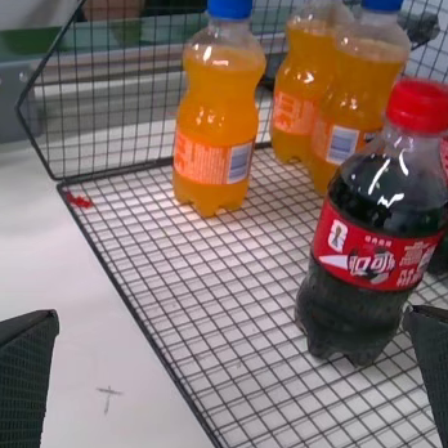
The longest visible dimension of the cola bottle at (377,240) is 0.15 meters.
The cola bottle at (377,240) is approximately 0.06 meters in width.
